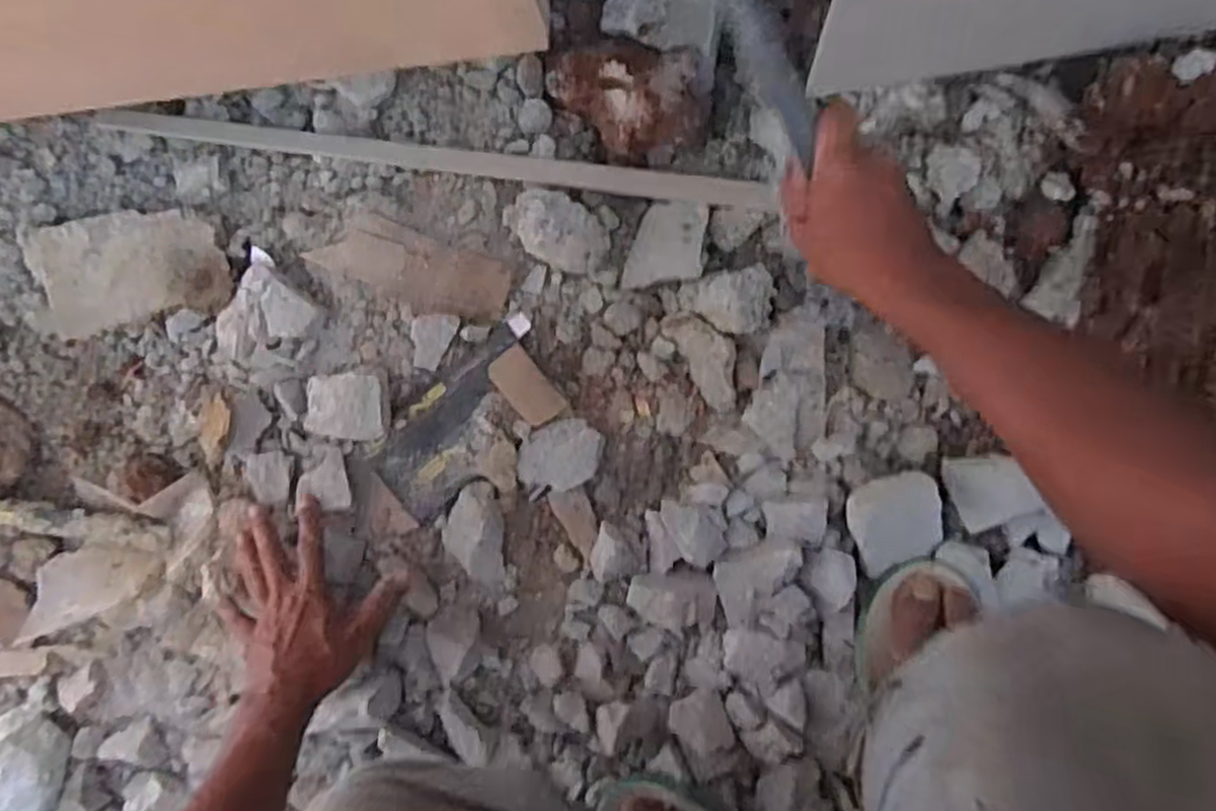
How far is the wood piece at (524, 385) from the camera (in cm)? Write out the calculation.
Opposite edges: (499, 355), (553, 420)
Actual span ≈ 7.1 cm
Span in pixels = sqrt((553 - 499)^2 + (420 - 355)^2) = 85 px
Focal length ≈ 810 px
Distance from the camera = focal length * actual span / span in pixels = 810 * 7.1 / 85 = 67.7 cm
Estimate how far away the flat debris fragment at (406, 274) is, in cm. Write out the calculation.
Opposite edges: (316, 248), (501, 316)
Actual span ≈ 16.5 cm
Span in pixels = sqrt((501 - 316)^2 + (316 - 248)^2) = 197 px
Distance from the camera = focal length * actual span / span in pixels = 810 * 16.5 / 197 = 67.8 cm
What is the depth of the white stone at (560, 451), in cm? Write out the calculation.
Opposite edges: (518, 455), (602, 455)
Actual span ≈ 7.2 cm
Span in pixels = 602 - 518 = 84 px
Distance from the camera = focal length * actual span / span in pixels = 810 * 7.2 / 84 = 69.4 cm
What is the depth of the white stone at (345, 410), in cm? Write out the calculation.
Opposite edges: (305, 414), (388, 414)
Actual span ≈ 6.9 cm
Span in pixels = 388 - 305 = 83 px
Distance from the camera = focal length * actual span / span in pixels = 810 * 6.9 / 83 = 67.3 cm
